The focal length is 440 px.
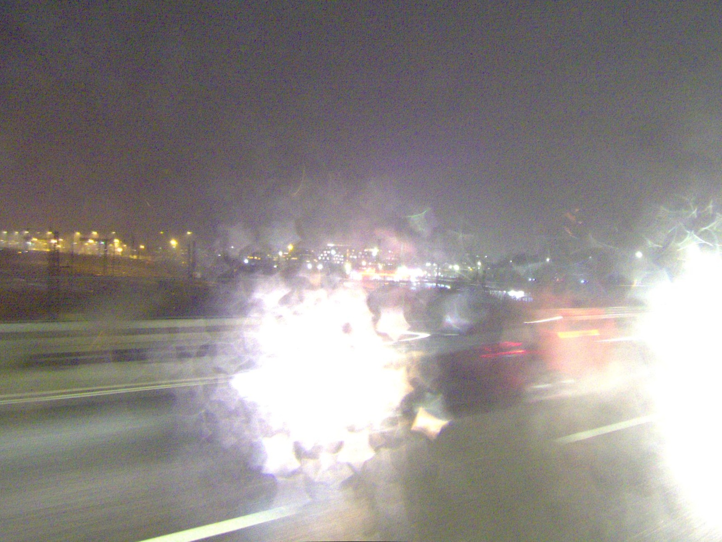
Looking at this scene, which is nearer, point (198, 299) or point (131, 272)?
point (131, 272)

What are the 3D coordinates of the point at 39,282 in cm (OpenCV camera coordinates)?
(-591, 19, 812)

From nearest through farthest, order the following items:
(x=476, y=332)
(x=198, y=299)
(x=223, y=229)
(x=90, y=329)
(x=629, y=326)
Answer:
(x=476, y=332) → (x=90, y=329) → (x=198, y=299) → (x=629, y=326) → (x=223, y=229)

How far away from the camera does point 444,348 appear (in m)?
4.59

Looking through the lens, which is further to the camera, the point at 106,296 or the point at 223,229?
the point at 223,229

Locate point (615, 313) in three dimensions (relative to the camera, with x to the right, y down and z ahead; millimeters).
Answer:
(7101, 1133, 12455)

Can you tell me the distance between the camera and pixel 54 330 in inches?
227

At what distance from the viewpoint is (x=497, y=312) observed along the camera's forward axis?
5.62 metres

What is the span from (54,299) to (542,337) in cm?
837

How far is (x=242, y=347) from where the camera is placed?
7193 mm

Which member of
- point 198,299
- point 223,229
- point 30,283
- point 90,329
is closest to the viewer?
point 90,329

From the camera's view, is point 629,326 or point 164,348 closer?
point 164,348

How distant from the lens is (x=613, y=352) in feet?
29.8

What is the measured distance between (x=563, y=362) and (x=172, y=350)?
5.73 m

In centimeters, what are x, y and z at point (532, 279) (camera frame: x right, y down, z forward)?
(585, 28, 1520)

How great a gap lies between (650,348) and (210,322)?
9.14m

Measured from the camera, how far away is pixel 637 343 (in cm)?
1047

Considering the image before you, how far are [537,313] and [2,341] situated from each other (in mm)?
6875

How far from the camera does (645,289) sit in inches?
807

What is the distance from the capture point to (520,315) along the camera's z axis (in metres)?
6.18

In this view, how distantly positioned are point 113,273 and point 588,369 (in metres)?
8.44

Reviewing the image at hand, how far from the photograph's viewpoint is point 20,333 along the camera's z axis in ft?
18.3

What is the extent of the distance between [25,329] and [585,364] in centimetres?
727
